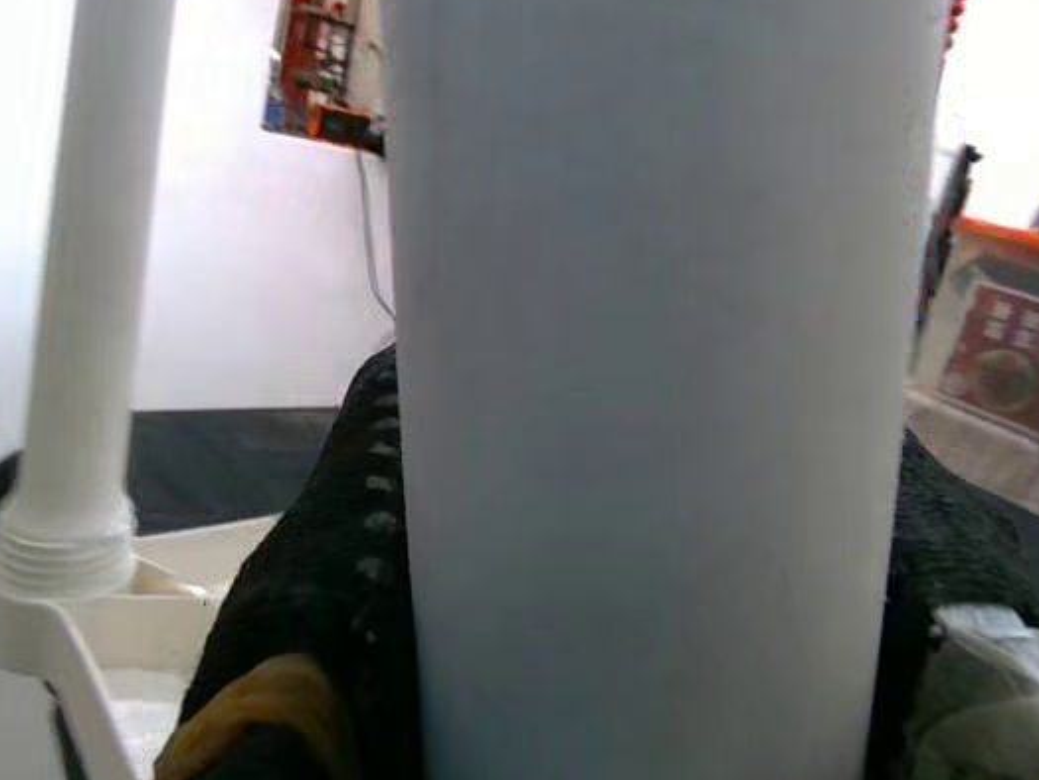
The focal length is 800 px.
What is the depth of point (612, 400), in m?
0.051
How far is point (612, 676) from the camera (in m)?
0.053
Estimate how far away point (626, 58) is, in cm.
5.0
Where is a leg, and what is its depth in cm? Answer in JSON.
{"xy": [660, 299], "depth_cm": 5.1}
